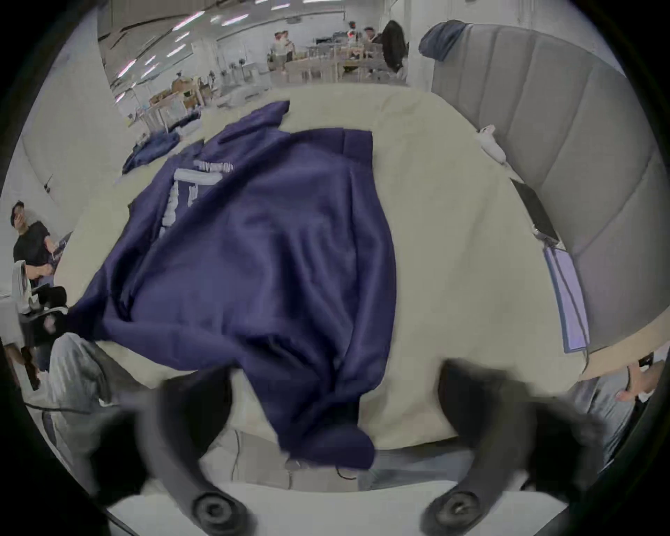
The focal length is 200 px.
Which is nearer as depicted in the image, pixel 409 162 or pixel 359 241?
pixel 359 241

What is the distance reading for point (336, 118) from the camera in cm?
40.2

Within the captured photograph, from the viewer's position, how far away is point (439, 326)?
0.173m

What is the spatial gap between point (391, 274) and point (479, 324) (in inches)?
4.45

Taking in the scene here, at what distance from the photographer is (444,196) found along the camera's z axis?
254 millimetres

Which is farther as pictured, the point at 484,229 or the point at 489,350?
the point at 484,229

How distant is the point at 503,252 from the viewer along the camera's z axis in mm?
207

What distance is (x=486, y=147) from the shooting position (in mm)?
318

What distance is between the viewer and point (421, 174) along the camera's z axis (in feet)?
0.916

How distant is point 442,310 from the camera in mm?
180

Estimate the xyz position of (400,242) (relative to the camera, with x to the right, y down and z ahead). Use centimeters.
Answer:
(7.5, -3.0, 22.0)

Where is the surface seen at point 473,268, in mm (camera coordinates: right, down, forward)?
(163, 0, 199)

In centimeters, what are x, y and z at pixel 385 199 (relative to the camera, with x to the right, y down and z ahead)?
(6.9, -9.5, 25.3)

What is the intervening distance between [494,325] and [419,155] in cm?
30.5

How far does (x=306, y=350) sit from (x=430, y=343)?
0.117m

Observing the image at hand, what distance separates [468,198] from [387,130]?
0.241 metres

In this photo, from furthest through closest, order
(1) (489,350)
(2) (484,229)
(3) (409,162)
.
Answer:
(3) (409,162), (2) (484,229), (1) (489,350)

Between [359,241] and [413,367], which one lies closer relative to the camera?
[413,367]

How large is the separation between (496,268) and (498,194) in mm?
176

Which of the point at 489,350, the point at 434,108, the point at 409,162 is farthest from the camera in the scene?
the point at 434,108

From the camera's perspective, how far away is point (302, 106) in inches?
18.75

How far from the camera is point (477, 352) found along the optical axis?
155mm

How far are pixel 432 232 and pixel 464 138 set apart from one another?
376mm
